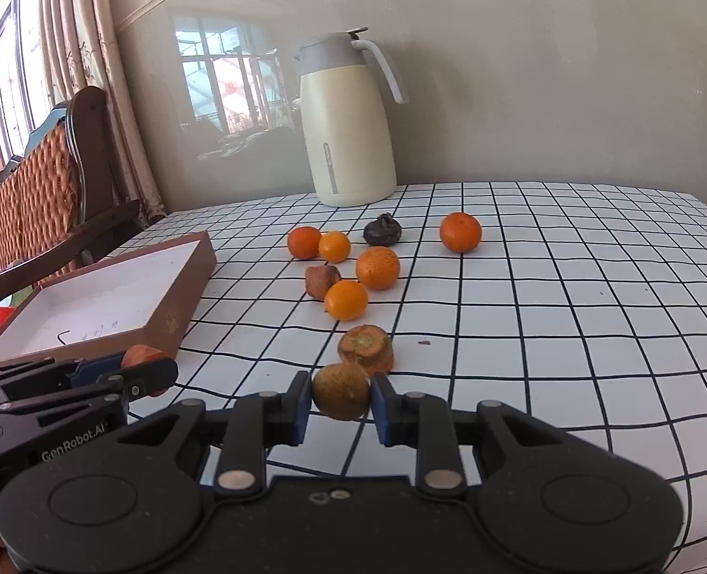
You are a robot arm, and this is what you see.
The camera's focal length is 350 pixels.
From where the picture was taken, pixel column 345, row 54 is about 430 millimetres away.
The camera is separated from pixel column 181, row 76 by 627 millimetres.
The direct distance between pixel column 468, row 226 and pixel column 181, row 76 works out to 717 millimetres.
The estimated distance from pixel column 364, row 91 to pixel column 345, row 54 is 65 millimetres.
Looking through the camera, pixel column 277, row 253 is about 430 millimetres away.
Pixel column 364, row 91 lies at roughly 460 millimetres from the camera.
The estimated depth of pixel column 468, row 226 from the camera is 332 millimetres.
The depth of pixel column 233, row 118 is 656 millimetres.
